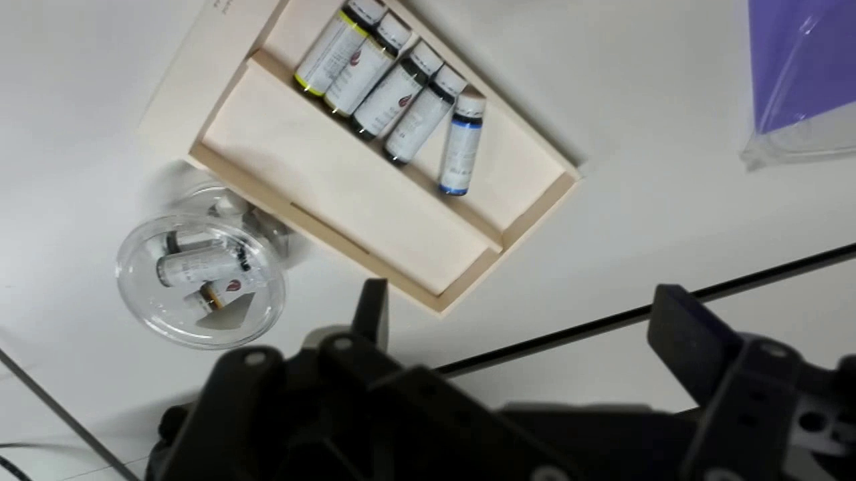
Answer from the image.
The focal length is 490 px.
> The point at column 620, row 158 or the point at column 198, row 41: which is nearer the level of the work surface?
The point at column 620, row 158
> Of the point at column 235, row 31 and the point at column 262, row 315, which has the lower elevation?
The point at column 235, row 31
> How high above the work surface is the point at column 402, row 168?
1.8 centimeters
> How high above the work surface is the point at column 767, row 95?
0.0 centimeters
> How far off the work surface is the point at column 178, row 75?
2.4 centimeters
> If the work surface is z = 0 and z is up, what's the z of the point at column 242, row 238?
5.9 centimeters
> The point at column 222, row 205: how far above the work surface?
1.7 centimeters
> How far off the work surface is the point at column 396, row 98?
2.2 centimeters
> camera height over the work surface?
37.9 centimeters
